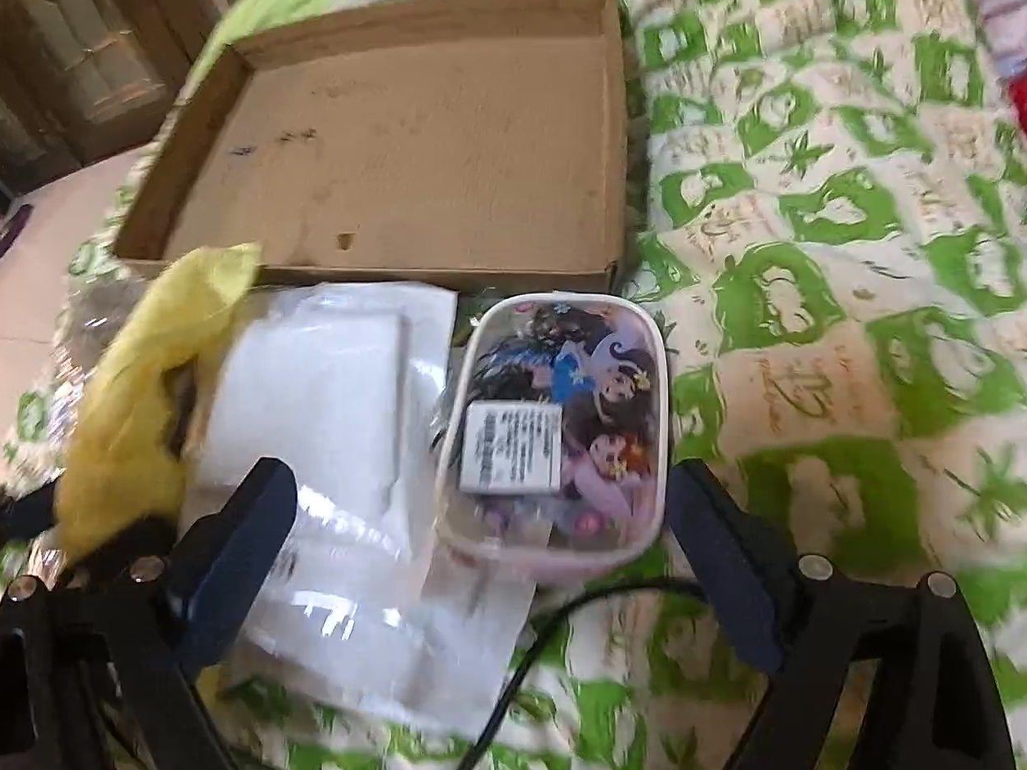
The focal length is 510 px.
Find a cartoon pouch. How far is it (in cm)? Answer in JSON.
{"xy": [557, 417], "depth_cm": 15.4}
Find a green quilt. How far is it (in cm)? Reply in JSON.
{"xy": [855, 261], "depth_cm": 12.6}
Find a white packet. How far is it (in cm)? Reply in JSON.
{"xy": [340, 409], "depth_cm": 17.4}
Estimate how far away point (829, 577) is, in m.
0.060
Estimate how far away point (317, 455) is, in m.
0.165
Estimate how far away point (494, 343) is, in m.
0.172
